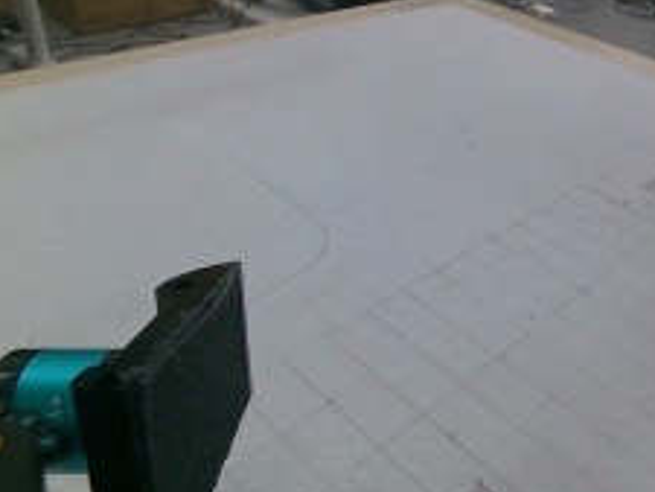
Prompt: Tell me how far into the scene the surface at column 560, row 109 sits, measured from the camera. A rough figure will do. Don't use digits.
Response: forty centimetres

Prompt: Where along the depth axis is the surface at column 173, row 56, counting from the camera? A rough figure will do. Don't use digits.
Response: forty-four centimetres

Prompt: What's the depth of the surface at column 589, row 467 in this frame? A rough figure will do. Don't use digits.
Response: eighteen centimetres

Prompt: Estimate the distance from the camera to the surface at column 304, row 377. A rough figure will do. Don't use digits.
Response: twenty-one centimetres

